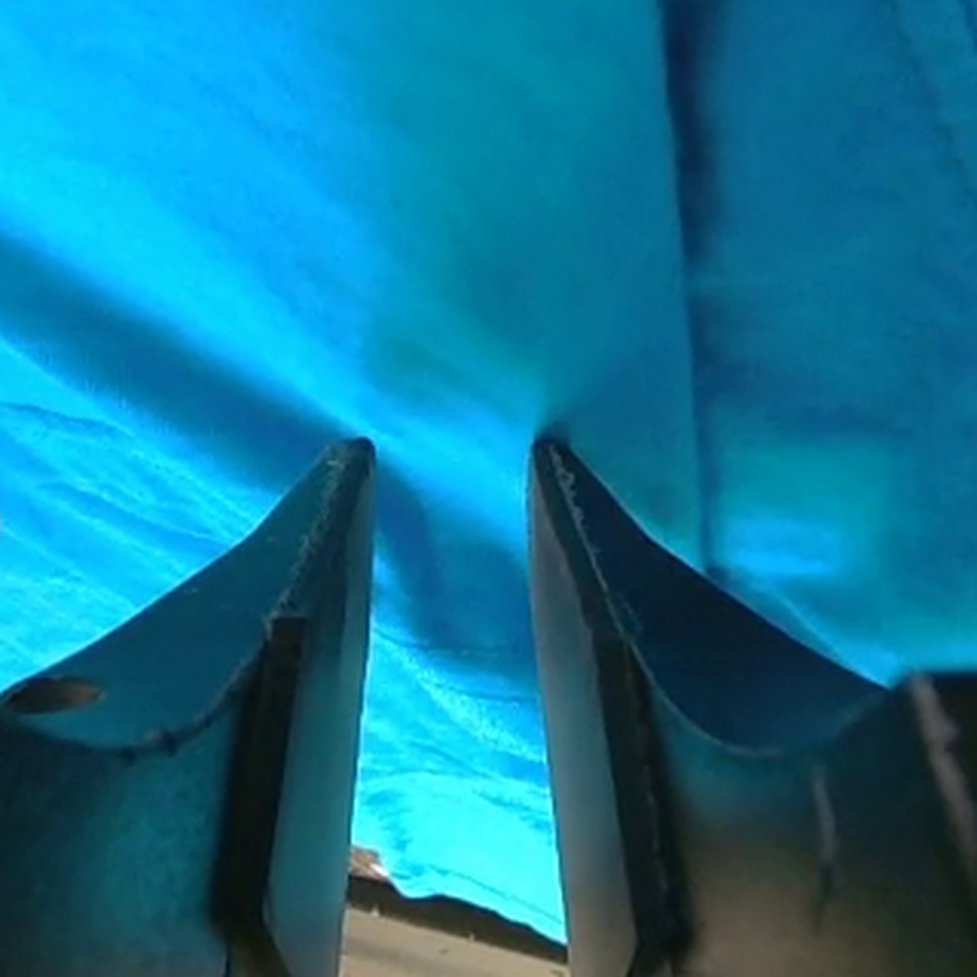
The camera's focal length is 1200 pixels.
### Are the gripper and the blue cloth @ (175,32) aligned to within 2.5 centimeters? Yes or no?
No

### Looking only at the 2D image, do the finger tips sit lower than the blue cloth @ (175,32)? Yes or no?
Yes

